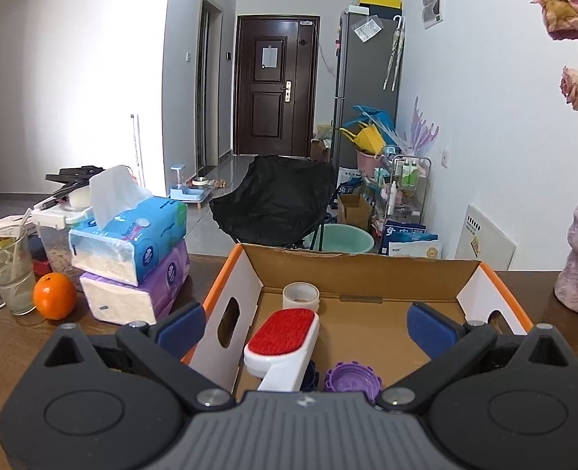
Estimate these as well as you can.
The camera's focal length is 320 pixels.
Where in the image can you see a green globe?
Not in this picture
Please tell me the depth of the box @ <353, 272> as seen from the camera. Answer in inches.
About 15.6 inches
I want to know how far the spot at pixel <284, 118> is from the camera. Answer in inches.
About 170.5 inches
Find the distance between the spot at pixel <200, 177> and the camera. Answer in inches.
About 127.7 inches
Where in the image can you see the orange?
<54, 296>
